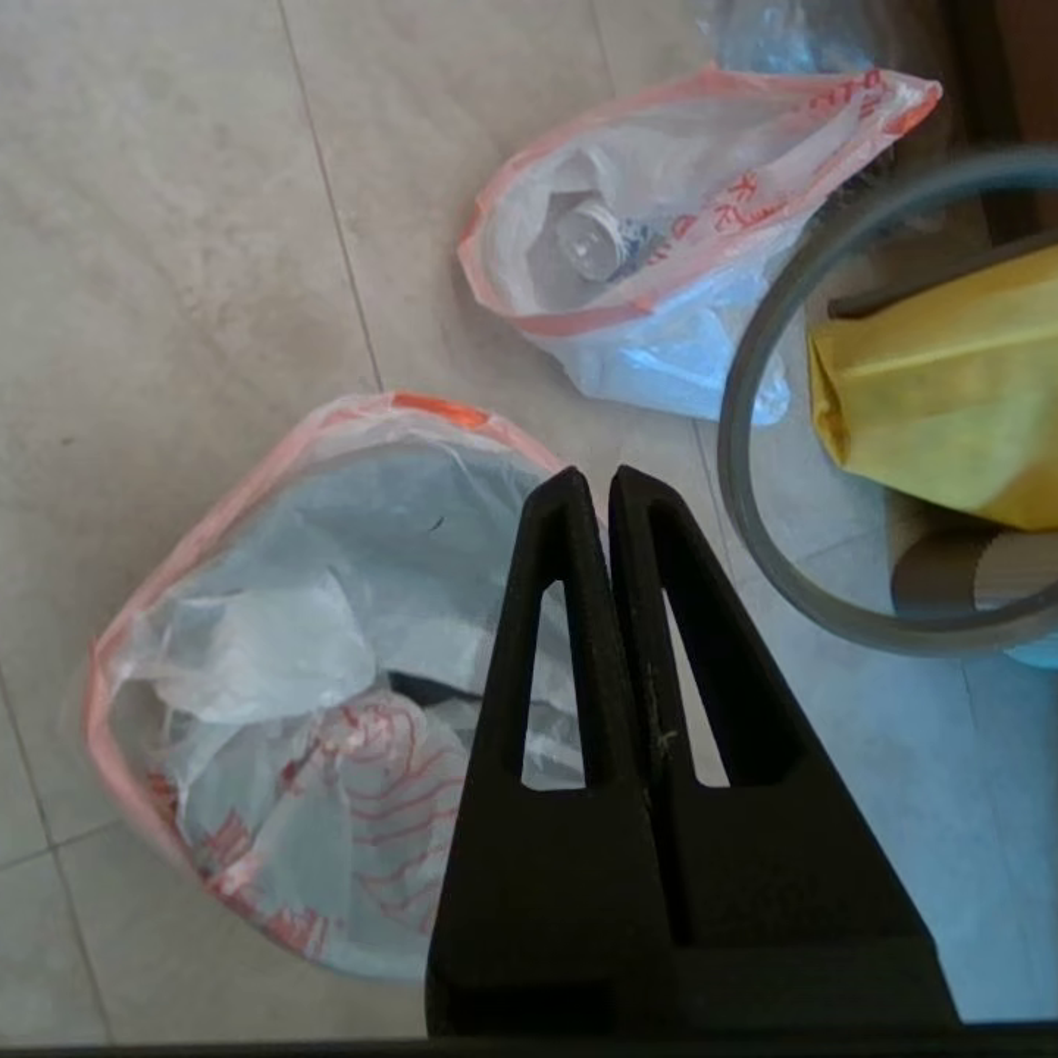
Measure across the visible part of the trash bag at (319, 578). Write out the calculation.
Actual size ~ 23.2 cm
Opposite edges: (230, 907), (369, 397)
Apparent size = sqrt((369 - 230)**2 + (907 - 397)**2) = 529 px
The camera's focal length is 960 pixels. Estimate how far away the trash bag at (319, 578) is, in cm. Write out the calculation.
Distance = focal length * actual size / apparent size = 960 * 23.2 / 529 = 42.1 cm
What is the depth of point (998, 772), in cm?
107.5
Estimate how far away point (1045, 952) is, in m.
1.101
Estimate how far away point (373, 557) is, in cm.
46.5
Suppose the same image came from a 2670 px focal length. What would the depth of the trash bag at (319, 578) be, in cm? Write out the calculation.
Distance = focal length * actual size / apparent size = 2670 * 23.2 / 529 = 117.1 cm
